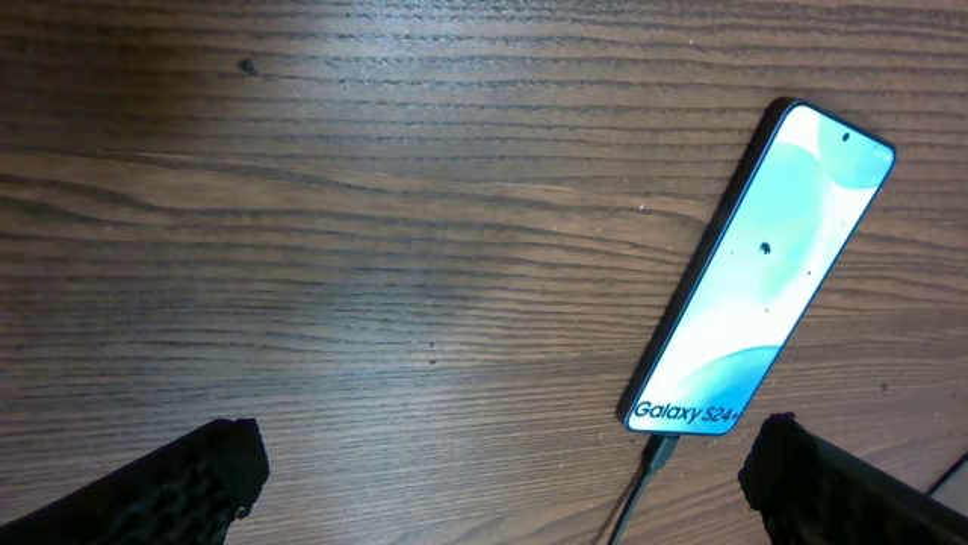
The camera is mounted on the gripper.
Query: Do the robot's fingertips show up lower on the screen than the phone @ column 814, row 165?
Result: Yes.
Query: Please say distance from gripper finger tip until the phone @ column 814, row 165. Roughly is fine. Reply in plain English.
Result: Looks like 19 cm.
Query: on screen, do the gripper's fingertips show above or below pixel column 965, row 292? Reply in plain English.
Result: The gripper's fingertips appear below pixel column 965, row 292 in the photo.
